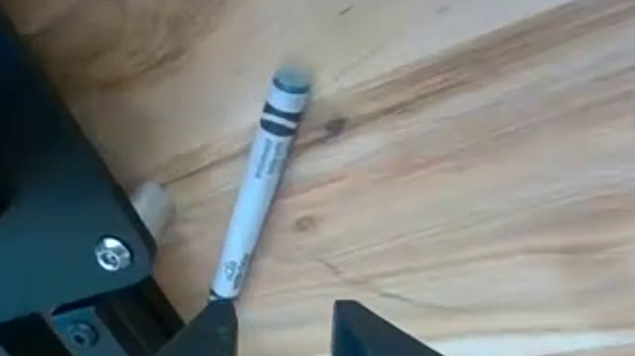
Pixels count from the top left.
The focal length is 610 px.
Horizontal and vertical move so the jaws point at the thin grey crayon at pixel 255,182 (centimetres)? Left 0.5 cm / up 1.4 cm
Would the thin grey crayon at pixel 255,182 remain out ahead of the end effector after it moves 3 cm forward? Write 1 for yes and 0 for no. 1
